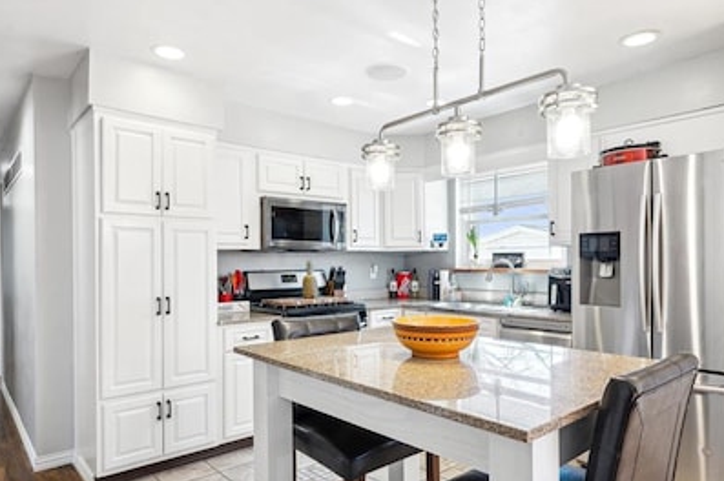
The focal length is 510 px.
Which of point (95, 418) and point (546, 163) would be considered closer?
point (95, 418)

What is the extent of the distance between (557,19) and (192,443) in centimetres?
329

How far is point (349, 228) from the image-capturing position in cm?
456

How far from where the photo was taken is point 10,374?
4725 millimetres

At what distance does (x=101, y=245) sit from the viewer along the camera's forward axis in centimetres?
305

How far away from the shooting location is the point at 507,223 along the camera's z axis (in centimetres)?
452

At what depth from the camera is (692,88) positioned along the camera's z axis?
3028mm

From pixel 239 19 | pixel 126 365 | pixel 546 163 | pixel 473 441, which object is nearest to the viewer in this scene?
pixel 473 441

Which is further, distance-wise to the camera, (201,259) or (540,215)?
(540,215)

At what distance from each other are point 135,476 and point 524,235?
340 centimetres

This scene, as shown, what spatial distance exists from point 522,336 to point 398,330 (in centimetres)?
207

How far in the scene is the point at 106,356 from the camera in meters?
3.02

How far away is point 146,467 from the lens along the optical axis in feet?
10.4

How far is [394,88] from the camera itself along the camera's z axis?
361 centimetres

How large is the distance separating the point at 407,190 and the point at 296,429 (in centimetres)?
327

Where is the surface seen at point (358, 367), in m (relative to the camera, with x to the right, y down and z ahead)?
(-0.01, 0.42, 1.66)

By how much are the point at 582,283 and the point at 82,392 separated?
10.4ft

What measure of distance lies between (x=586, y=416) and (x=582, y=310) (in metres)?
2.00

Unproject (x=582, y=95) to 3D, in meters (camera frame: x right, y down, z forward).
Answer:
(0.72, -0.47, 1.64)

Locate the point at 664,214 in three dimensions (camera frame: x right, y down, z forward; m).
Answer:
(1.63, -0.14, 2.68)

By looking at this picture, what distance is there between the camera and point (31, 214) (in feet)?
11.2

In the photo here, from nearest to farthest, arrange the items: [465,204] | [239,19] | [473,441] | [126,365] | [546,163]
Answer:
[473,441]
[239,19]
[126,365]
[546,163]
[465,204]

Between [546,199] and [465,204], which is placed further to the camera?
[465,204]
